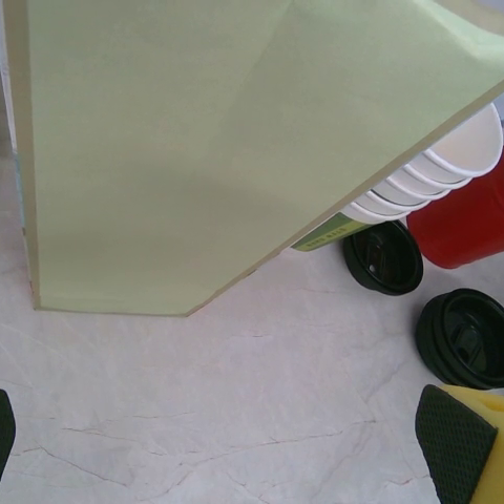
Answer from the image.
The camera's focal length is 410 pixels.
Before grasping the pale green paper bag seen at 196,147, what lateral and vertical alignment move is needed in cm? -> For a straight-on approach to the pale green paper bag seen at 196,147, shift the end effector 0.5 cm to the left and 4.8 cm up.
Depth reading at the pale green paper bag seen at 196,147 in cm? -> The depth of the pale green paper bag seen at 196,147 is 11.5 cm.
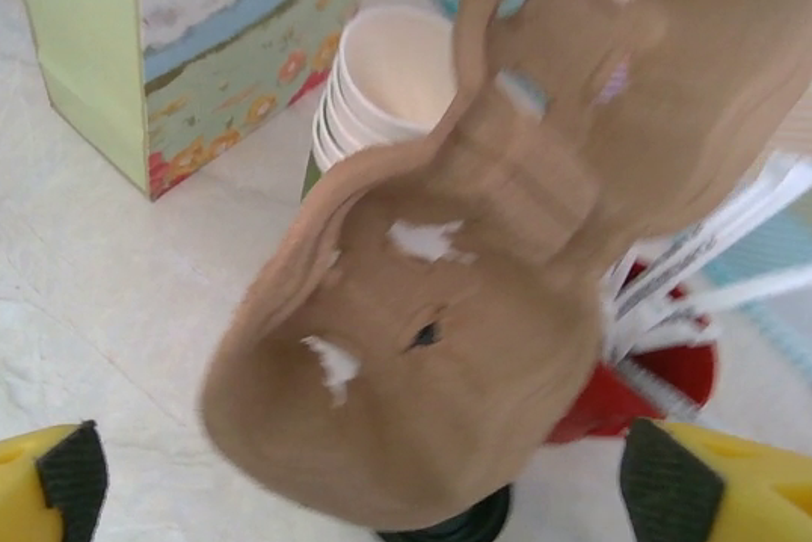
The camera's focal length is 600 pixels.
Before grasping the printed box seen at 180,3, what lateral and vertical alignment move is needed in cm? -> For a straight-on approach to the printed box seen at 180,3, shift the end effector 8.9 cm to the left and 4.4 cm up.
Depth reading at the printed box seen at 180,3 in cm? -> The depth of the printed box seen at 180,3 is 29.4 cm.
